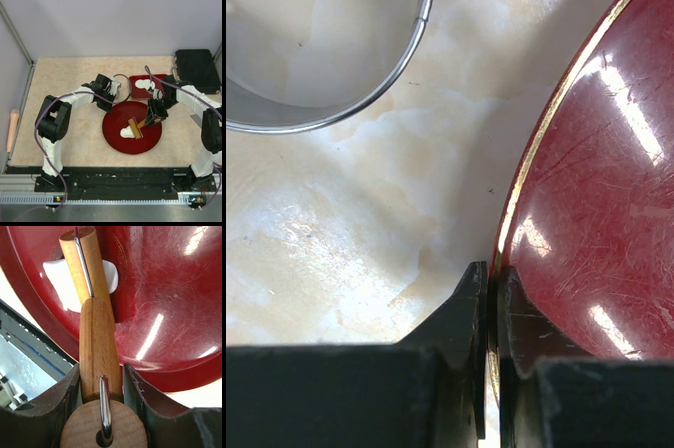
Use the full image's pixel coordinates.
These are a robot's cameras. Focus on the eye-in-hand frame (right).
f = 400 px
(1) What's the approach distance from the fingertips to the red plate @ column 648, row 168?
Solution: I'd say 2.7 centimetres.
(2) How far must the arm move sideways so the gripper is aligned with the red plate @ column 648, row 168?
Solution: 5.7 centimetres right, approximately.
